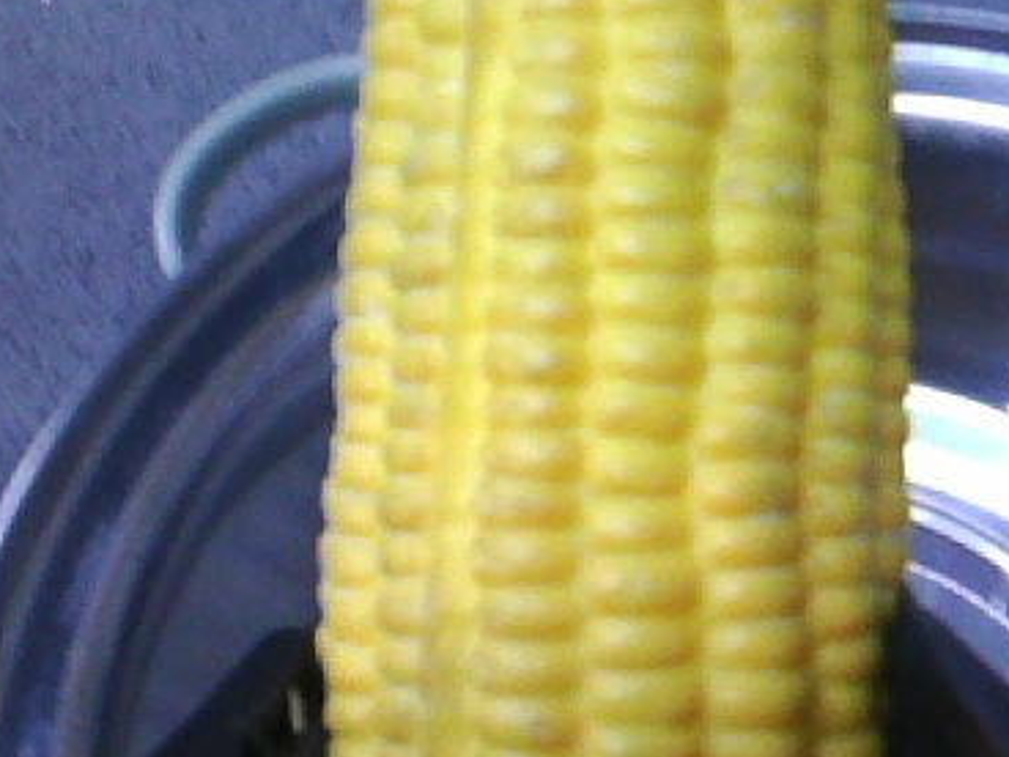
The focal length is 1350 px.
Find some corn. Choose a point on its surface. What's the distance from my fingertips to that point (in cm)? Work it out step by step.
Where the fingertips would meet: pixel (609, 723), depth ≈ 11.7 cm
Corn: pixel (618, 536), depth ≈ 8.9 cm
Forward = object depth - fingertip depth = 8.9 - 11.7 = -2.8 cm
Right of the fingertips ≈ 0.0 cm
Down from the fingertips ≈ -2.0 cm
Distance = √(forward² + right² + down²) = √((-2.8)² + 0.0² + (-2.0)²) = 3.4 cm
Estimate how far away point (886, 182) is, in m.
0.103
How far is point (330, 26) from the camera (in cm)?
45.2
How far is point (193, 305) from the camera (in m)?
0.223
